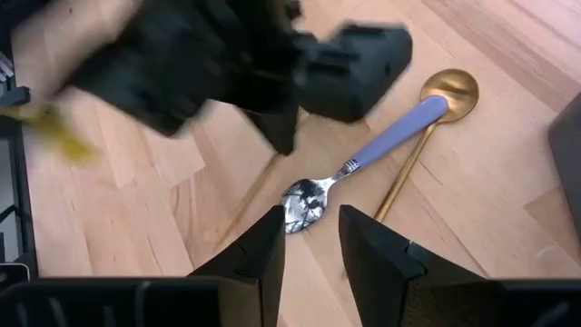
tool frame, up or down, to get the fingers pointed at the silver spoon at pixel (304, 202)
down

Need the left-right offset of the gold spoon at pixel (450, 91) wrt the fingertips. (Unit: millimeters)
115 millimeters to the right

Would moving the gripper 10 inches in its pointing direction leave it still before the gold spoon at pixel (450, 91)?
no

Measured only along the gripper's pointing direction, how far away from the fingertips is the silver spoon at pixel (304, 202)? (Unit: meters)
~0.112 meters

